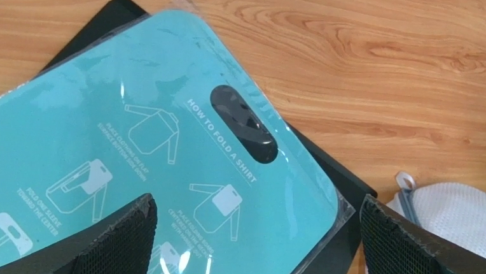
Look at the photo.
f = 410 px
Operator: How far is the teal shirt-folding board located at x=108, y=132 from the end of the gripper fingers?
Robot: Roughly 218 mm.
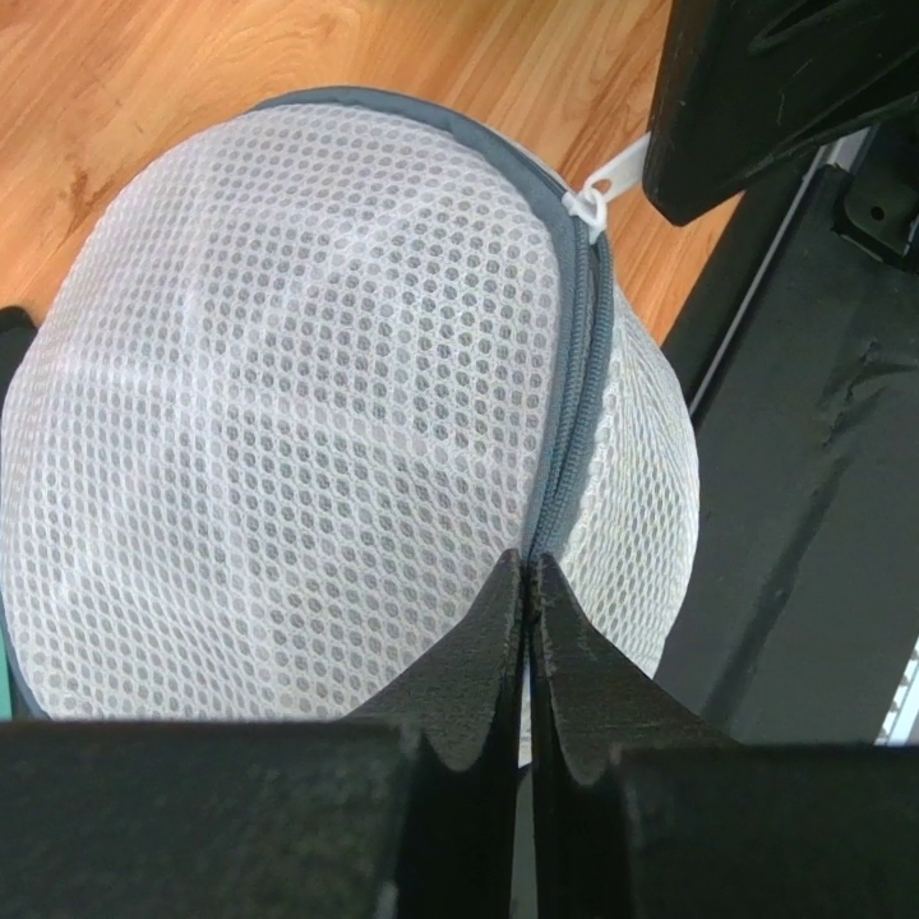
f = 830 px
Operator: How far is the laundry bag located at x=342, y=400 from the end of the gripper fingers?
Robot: Roughly 49 mm.
